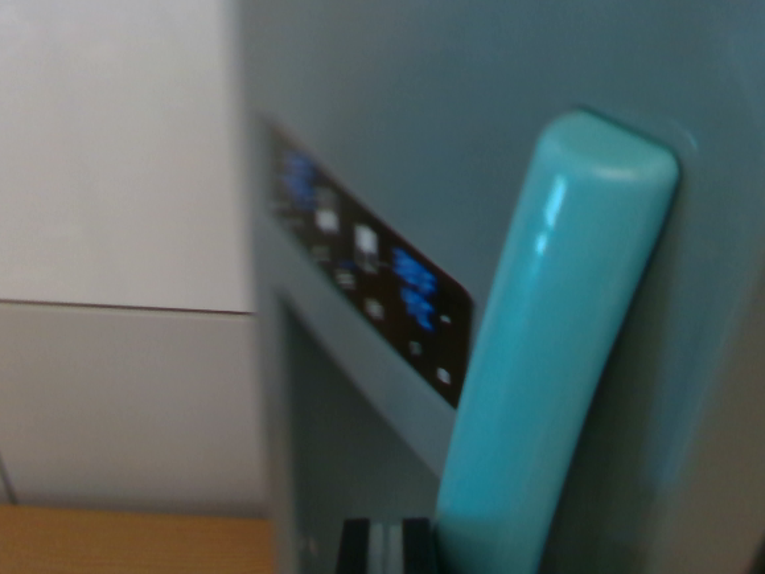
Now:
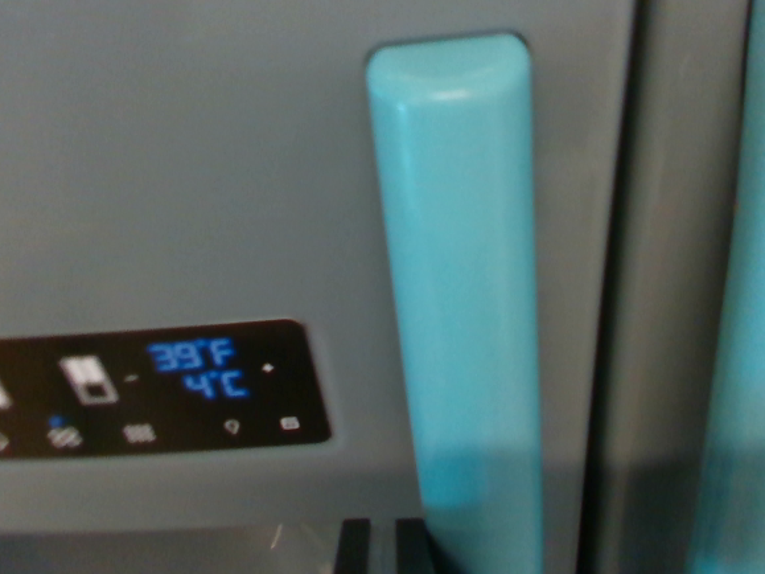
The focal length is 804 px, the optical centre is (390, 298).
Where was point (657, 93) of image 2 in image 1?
out of view
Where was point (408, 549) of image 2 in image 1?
on the gripper
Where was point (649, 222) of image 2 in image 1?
out of view
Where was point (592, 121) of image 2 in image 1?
out of view
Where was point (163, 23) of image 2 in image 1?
out of view
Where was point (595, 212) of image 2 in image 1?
out of view
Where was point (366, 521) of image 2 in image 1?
on the gripper
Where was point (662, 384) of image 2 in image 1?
out of view
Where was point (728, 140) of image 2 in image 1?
out of view
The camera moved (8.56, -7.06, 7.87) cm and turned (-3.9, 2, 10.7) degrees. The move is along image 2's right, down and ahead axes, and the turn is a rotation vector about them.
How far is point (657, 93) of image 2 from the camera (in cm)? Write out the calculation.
In image 1: out of view, so can't triangulate
Estimated depth ≈ 11.6 cm
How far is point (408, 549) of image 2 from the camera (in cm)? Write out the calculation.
In image 1: it moves with the camera, so can't triangulate
Estimated depth ≈ 13.5 cm
